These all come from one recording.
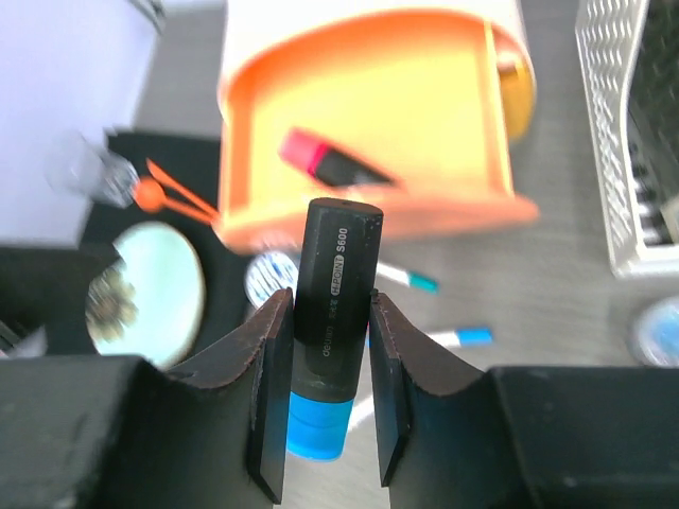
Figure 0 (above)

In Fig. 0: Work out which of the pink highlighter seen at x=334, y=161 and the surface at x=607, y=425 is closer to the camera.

Looks like the surface at x=607, y=425.

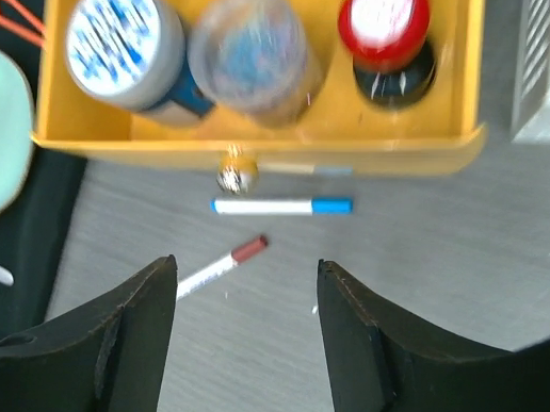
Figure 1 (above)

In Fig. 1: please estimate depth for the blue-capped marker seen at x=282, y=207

It's roughly 34.6 centimetres from the lens.

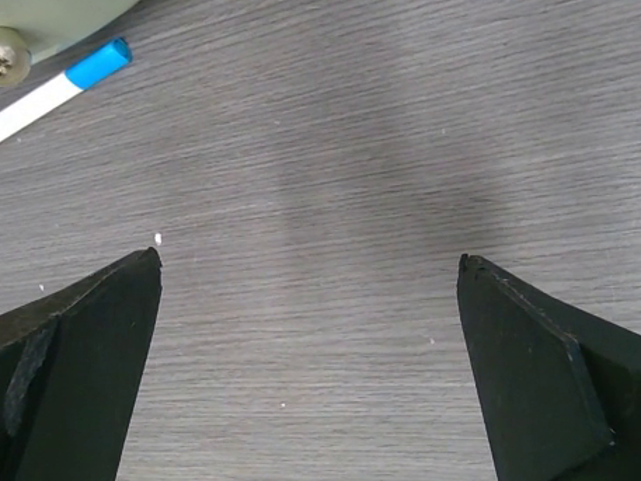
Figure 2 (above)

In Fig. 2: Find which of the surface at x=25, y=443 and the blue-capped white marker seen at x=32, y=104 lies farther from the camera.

The more distant is the blue-capped white marker seen at x=32, y=104.

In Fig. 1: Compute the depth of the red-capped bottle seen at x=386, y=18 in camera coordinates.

It's roughly 16.3 centimetres from the lens.

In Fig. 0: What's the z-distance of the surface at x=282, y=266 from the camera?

41.8 centimetres or so.

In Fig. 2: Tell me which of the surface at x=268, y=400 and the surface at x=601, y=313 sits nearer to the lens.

It looks like the surface at x=601, y=313 is nearer.

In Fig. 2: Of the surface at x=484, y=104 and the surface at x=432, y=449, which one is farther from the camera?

The surface at x=432, y=449 is farther.

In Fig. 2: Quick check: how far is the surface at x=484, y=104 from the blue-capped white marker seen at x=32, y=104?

Around 21.0 centimetres, point to point.

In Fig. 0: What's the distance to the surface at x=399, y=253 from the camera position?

44.6 centimetres or so.

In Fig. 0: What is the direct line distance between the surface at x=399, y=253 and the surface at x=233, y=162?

I'd say 21.1 centimetres.

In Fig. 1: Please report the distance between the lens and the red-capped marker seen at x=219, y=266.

It's roughly 36.2 centimetres from the lens.

